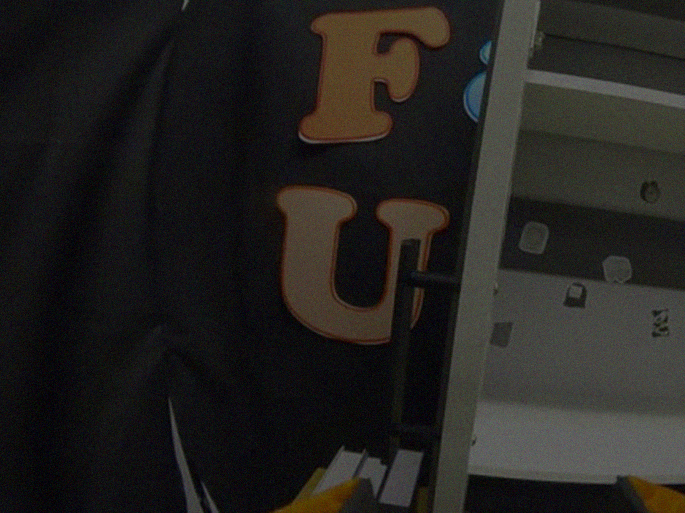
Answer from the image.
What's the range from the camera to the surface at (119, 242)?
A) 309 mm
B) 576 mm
B
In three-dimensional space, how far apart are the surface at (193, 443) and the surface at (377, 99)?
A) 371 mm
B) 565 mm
B
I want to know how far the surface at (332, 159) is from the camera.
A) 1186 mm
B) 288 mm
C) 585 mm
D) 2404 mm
C
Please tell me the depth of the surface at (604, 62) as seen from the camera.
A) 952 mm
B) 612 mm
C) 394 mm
C
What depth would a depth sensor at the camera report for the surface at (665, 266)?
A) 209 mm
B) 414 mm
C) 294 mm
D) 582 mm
B
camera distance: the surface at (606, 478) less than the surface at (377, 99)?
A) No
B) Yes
B
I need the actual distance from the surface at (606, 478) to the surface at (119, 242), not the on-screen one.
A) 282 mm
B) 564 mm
B
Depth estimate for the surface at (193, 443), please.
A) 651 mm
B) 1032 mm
A
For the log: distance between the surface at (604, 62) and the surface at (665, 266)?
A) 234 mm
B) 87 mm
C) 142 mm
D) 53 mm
A
